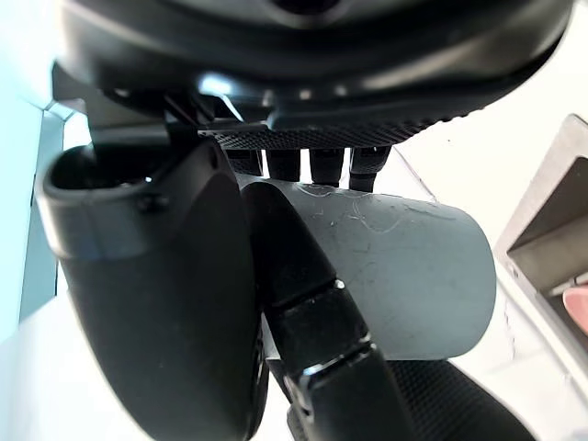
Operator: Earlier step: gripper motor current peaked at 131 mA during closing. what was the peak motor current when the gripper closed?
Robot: 131 mA
Operator: How far is the spot at x=275, y=203 from me, looking through this camera in meters? Round it. Tell me briefly.
Robot: Roughly 0.08 m.
Operator: How far into the scene is the cup near x=404, y=277, counting from the camera in meters? Round it. Tell me briefly.
Robot: It's 0.10 m away.
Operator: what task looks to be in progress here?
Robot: The hand seems to be grasping a rounded object, maybe to pick it up or move it.
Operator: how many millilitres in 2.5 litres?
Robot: 2500 mL
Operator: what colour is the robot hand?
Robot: black
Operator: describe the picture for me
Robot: A wrist-camera view of a black robotic hand wrapped around a smooth pale grey, roughly cylindrical object over a bright white surface, with part of a metal-edged container and something pink at the right.
